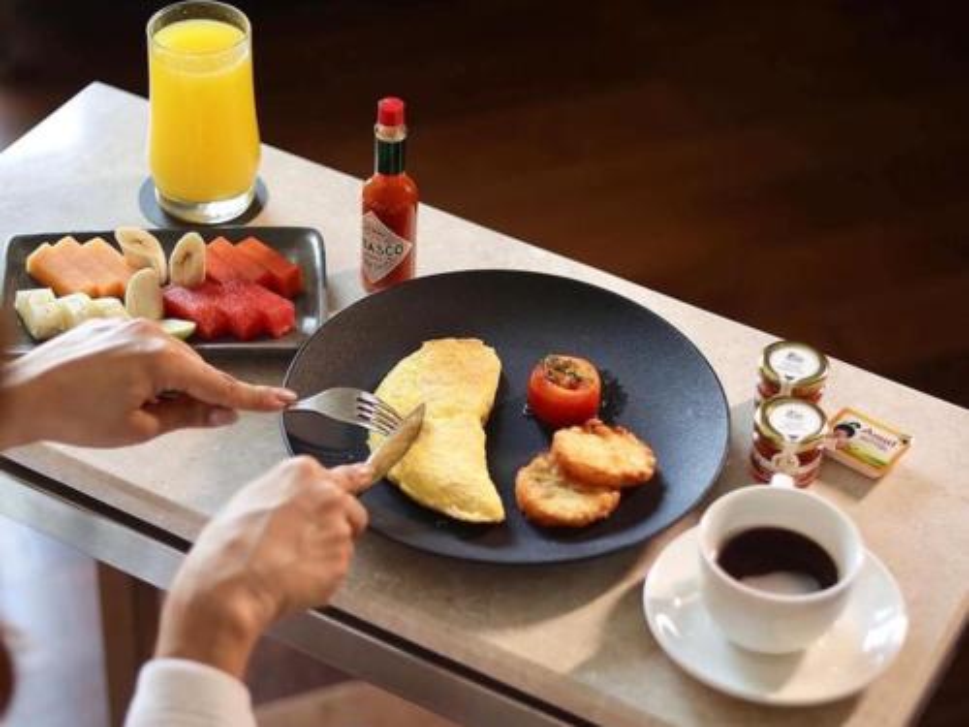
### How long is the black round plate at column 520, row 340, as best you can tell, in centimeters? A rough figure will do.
Approximately 28 cm

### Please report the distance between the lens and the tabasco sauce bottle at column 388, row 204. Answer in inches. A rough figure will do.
Approximately 65 in

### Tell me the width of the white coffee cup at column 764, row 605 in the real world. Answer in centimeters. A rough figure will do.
Approximately 9 cm

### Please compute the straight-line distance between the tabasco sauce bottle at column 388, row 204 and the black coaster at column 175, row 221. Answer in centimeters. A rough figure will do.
Approximately 21 cm

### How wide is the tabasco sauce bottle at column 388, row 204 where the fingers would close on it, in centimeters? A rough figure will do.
Approximately 3 cm

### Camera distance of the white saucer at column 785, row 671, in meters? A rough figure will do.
Approximately 1.42 m

